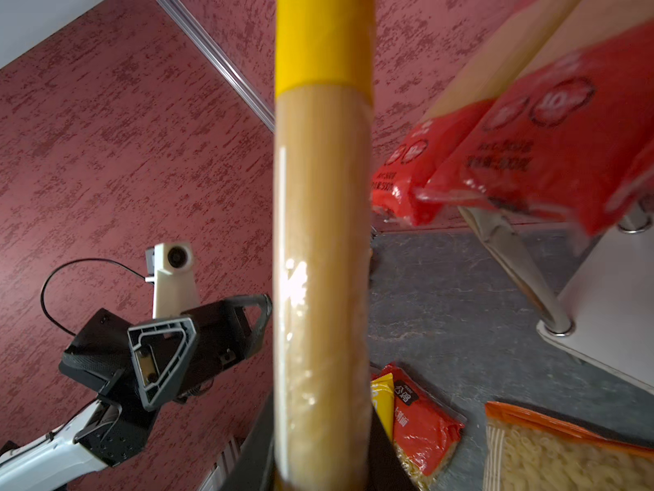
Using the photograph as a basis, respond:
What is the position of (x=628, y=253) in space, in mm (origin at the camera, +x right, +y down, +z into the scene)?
(368, 8, 358)

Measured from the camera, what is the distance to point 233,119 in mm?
777

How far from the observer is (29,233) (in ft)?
1.854

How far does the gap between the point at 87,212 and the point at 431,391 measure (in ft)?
2.648

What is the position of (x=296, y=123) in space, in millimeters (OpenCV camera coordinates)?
(-6, -21, 51)

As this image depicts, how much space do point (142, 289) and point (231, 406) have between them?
39.3 centimetres

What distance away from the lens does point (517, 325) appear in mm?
458

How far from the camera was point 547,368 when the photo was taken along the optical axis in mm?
396

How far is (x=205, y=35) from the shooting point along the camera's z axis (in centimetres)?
70.8

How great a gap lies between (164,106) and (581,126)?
836 millimetres

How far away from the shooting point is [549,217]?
0.353 feet

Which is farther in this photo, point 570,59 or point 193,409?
point 193,409

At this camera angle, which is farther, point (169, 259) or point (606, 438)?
point (606, 438)

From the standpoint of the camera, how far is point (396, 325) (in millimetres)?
631

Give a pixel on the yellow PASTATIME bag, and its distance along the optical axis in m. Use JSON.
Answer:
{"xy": [320, 254], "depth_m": 0.050}

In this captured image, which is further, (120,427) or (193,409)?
(193,409)

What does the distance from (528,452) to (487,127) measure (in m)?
0.360

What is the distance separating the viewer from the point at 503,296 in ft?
1.660
